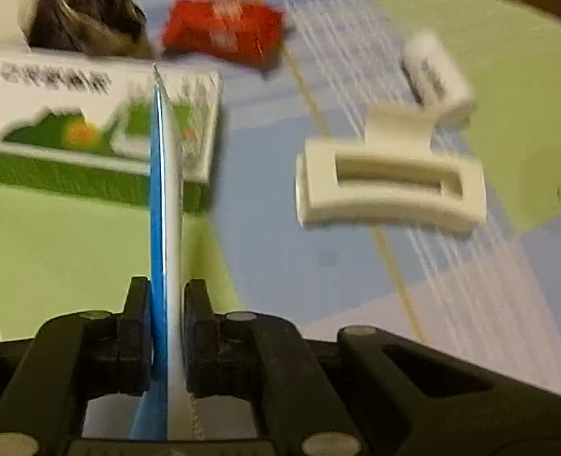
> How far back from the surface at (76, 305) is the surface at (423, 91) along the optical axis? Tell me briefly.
By about 6 centimetres.
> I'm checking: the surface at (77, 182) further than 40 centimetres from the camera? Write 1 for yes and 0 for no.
0
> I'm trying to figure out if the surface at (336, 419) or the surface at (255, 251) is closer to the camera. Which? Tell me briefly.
The surface at (336, 419) is closest.
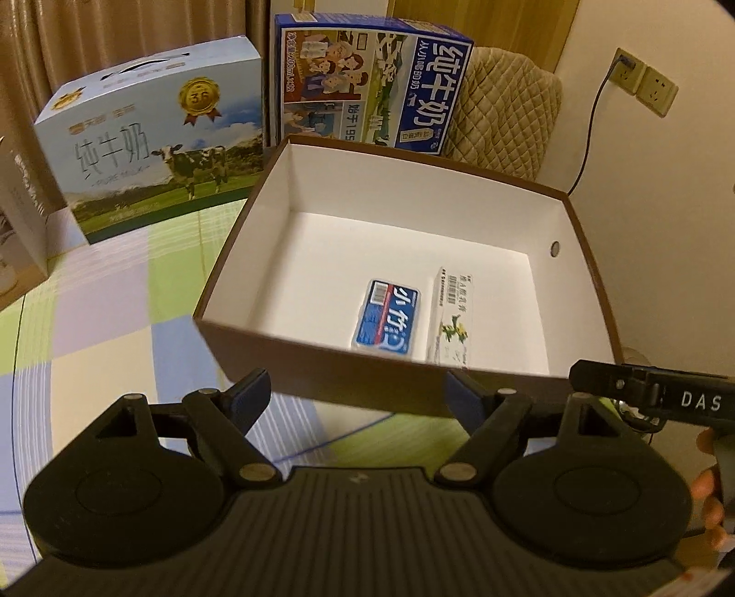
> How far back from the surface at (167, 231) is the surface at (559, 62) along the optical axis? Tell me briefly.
By about 21 centimetres.
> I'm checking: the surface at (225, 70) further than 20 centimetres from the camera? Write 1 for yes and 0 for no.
1
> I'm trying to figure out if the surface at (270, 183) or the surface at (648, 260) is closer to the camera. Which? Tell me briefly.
The surface at (270, 183) is closest.
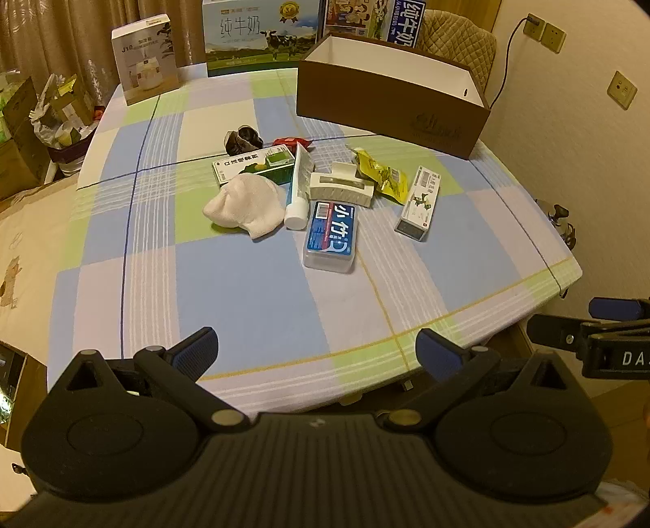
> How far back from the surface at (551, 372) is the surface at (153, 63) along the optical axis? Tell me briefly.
By about 42 centimetres.
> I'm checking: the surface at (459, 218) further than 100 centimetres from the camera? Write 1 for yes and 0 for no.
0
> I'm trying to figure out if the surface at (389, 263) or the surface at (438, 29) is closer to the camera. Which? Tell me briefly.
The surface at (389, 263) is closest.
